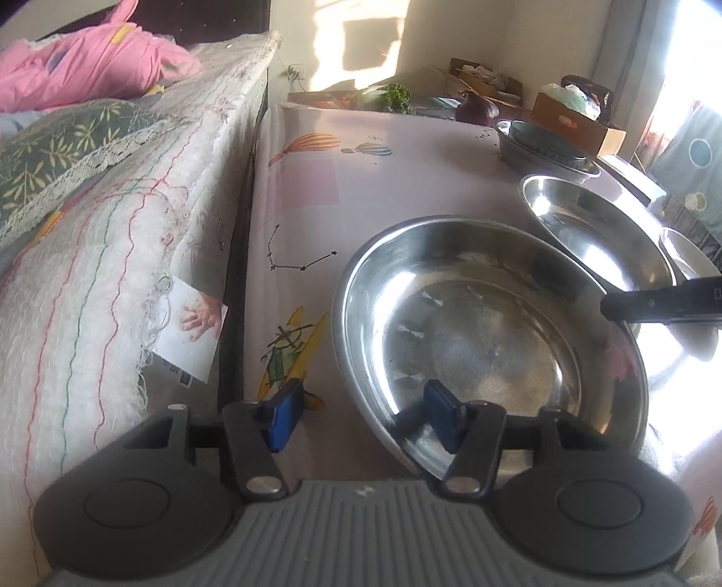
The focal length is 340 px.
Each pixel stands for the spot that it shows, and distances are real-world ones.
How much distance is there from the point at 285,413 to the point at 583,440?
9.2 centimetres

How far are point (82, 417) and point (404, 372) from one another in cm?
14.8

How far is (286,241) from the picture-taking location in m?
0.250

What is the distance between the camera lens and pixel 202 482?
2.25 inches

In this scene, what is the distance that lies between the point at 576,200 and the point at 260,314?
350 mm

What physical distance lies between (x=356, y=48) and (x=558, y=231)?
1.742 metres

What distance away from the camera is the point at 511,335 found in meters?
0.194

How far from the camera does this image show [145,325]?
0.132m

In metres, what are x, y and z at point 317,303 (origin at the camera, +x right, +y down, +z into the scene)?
(-0.028, -0.004, 0.204)

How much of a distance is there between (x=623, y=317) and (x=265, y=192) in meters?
0.327

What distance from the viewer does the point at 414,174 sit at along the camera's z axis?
13.30 inches

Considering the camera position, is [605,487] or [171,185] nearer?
[605,487]

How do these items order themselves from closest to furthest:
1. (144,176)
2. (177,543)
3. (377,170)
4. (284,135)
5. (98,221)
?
(177,543) < (98,221) < (144,176) < (377,170) < (284,135)

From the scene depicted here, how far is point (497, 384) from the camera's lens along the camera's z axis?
17.4 centimetres

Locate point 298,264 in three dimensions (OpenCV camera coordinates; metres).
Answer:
(-0.045, -0.032, 0.230)

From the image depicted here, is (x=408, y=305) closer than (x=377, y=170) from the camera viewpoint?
Yes

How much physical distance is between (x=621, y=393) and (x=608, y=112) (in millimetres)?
1334

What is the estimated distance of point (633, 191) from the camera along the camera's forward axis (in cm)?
77.5

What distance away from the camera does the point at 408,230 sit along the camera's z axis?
0.192m

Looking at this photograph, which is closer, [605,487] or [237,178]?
[605,487]

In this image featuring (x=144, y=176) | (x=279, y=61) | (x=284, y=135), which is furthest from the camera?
(x=279, y=61)

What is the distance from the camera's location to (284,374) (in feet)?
0.585

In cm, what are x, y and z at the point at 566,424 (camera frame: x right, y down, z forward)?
(5.7, 3.2, 7.9)
